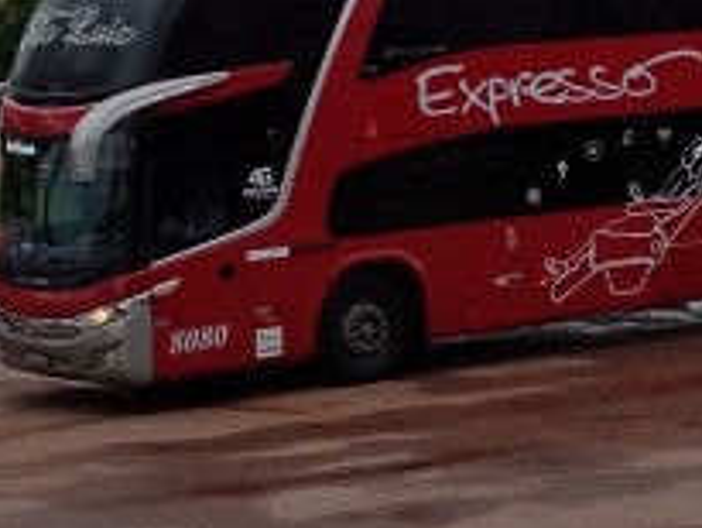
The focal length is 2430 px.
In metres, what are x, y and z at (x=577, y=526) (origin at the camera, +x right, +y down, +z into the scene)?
(1.19, 1.38, 12.85)

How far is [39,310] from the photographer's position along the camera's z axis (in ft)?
63.3

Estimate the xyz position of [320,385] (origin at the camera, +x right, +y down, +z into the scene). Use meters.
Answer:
(-0.25, 0.99, 19.98)

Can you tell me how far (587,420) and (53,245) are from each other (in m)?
4.73

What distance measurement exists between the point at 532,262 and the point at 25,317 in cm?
425

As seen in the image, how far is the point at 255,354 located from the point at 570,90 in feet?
11.8

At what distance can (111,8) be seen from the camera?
63.0ft

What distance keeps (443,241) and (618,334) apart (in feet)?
9.80

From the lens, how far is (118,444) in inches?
693

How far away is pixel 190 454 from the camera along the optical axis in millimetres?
16806

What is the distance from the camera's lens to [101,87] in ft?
62.3

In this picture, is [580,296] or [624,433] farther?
[580,296]

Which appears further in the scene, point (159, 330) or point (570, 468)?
point (159, 330)

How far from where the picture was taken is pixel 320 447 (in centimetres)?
1664

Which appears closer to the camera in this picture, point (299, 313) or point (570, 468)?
point (570, 468)

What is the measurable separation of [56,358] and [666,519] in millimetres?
7486

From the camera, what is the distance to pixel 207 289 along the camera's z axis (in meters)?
19.1

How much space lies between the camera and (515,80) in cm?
2020

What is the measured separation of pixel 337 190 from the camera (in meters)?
19.6

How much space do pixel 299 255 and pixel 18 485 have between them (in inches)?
166

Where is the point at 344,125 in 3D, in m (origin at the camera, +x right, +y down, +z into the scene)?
(-0.05, -1.11, 19.49)
